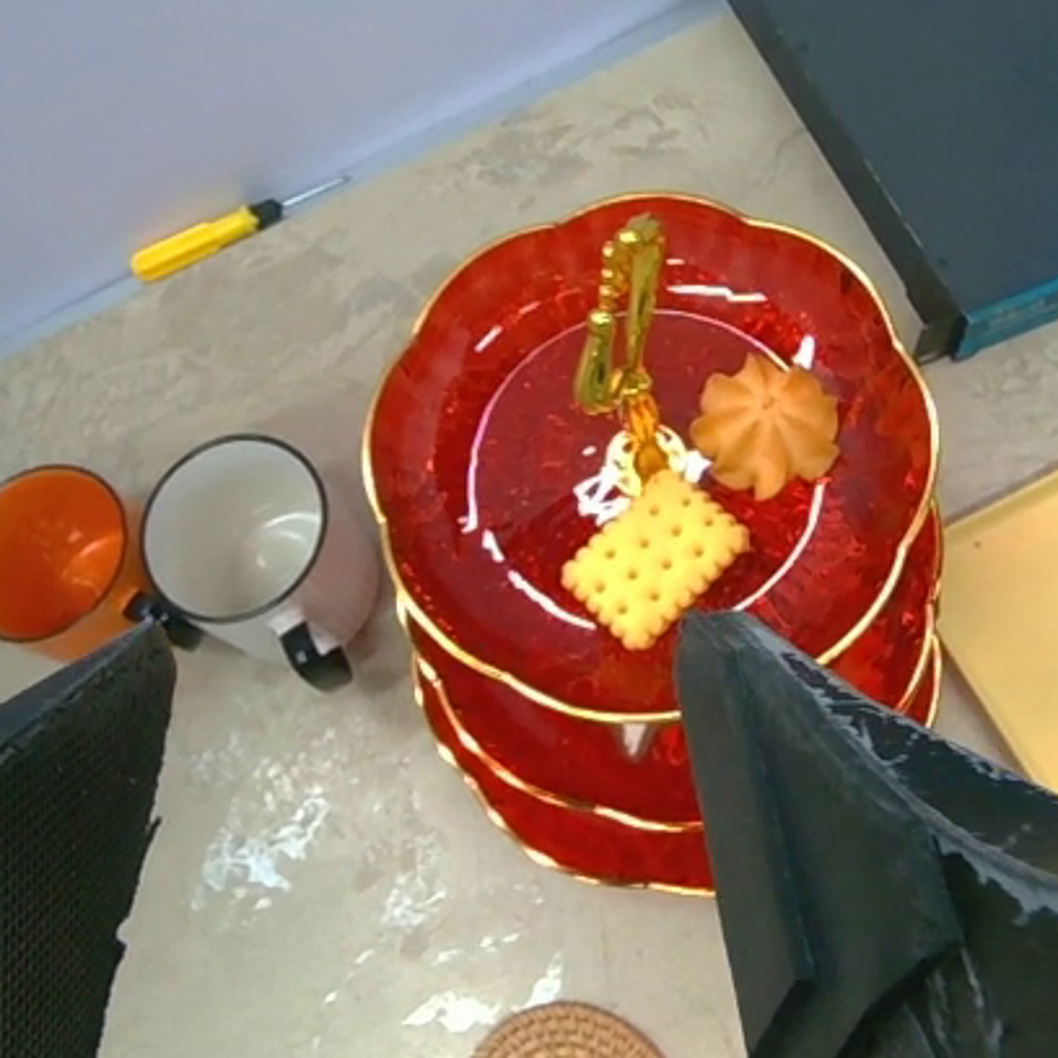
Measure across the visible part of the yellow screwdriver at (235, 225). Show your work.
Real size ≈ 14.2 cm
Endpoints: (133, 271), (344, 176)
Apparent size = √((344 − 133)² + (271 − 176)²) = 231 px
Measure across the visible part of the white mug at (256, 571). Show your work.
Real size ≈ 8.8 cm
Endpoints: (228, 641), (303, 456)
Apparent size = √((303 − 228)² + (641 − 456)²) = 200 px
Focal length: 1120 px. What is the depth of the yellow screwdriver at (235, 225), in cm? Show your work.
Distance = focal length × real size ÷ apparent size = 1120 × 14.2 ÷ 231 = 68.8 cm
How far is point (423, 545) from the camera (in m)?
0.316
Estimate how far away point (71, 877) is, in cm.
10.7
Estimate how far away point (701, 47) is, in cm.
67.7
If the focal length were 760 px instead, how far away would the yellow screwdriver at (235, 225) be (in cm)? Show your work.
Distance = focal length × real size ÷ apparent size = 760 × 14.2 ÷ 231 = 46.7 cm
